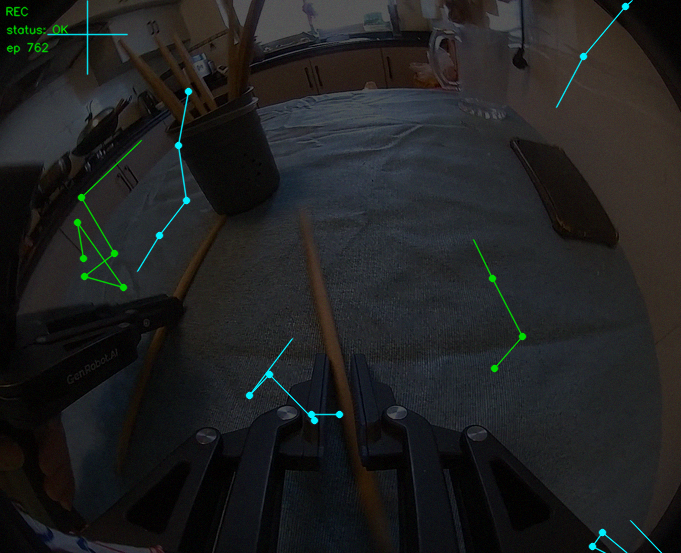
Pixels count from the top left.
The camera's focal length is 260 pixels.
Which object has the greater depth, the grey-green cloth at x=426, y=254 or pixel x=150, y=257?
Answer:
pixel x=150, y=257
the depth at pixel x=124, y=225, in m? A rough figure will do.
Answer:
0.29 m
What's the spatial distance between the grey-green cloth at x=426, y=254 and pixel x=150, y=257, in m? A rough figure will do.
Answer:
0.26 m
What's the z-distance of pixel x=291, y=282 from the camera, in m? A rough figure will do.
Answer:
0.17 m
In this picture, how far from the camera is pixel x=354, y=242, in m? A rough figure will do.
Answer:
0.17 m
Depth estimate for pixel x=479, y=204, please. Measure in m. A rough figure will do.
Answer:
0.17 m
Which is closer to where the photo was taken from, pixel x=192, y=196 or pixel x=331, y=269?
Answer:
pixel x=331, y=269
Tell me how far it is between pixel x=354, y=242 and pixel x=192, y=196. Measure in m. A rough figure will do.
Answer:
0.22 m
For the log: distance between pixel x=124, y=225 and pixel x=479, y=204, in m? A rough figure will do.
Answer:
0.44 m
